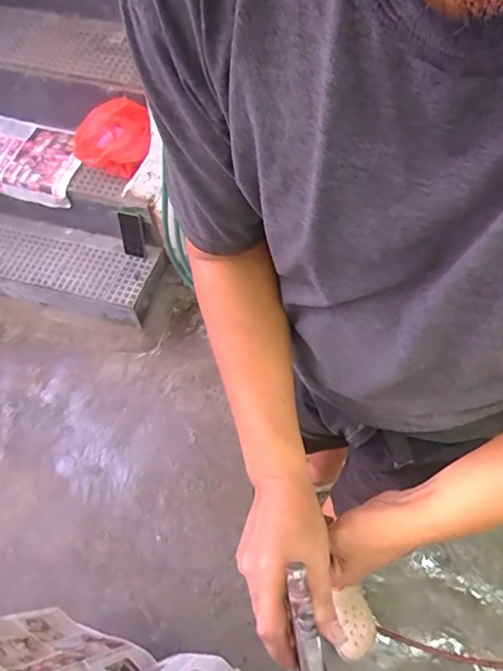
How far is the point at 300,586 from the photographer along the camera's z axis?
13.47 inches

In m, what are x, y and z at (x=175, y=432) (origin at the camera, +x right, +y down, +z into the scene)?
(-0.246, 0.313, 1.476)

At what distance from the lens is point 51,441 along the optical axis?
152.3 cm

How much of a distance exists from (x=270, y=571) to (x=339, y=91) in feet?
1.114

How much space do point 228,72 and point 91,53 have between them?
1.446 metres

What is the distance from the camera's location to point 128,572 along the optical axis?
1310 millimetres

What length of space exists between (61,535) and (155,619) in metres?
0.393

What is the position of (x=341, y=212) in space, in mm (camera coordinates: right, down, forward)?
(55, -76, 280)

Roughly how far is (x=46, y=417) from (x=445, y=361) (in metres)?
1.524

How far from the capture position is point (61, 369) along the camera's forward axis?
1.599m

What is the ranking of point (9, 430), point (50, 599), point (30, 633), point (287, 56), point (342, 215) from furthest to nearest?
point (9, 430)
point (50, 599)
point (30, 633)
point (342, 215)
point (287, 56)

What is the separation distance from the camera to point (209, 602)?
1.200 m

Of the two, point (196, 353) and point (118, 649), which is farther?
point (196, 353)

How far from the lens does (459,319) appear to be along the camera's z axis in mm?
293

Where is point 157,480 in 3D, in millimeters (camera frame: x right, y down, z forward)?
(-295, 453, 1424)

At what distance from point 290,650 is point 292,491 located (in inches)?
4.68

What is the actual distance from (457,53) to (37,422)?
5.462 feet

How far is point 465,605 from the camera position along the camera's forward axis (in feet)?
3.924

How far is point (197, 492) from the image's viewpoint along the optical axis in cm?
133.1

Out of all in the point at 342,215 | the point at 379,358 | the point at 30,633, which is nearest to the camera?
the point at 342,215

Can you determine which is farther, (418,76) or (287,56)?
(287,56)

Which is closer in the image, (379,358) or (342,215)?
(342,215)

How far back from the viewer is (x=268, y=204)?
30.9 cm
